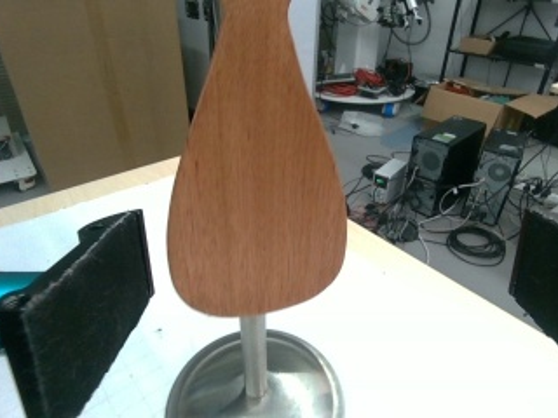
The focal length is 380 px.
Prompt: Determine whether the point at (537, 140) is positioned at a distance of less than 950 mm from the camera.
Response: nope

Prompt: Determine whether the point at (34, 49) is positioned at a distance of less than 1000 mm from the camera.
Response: nope

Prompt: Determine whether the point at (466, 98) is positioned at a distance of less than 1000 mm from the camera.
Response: nope

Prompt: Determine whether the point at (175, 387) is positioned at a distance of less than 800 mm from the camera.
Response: yep

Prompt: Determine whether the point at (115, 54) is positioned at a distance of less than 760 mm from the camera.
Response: nope

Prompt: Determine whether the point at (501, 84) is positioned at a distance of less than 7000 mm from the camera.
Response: yep

